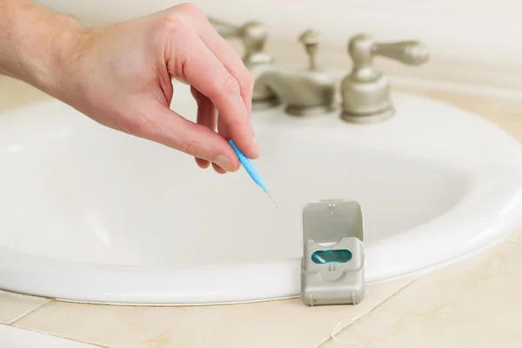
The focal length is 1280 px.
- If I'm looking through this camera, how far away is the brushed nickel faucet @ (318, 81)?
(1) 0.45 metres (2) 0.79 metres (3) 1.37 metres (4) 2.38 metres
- (3) 1.37 metres
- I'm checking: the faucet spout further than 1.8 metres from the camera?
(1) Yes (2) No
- (2) No
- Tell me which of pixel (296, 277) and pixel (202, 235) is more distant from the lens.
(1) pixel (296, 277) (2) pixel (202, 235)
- (2) pixel (202, 235)
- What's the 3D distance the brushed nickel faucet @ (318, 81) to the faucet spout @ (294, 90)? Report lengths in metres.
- 0.03 metres
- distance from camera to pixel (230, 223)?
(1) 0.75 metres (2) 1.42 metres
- (2) 1.42 metres
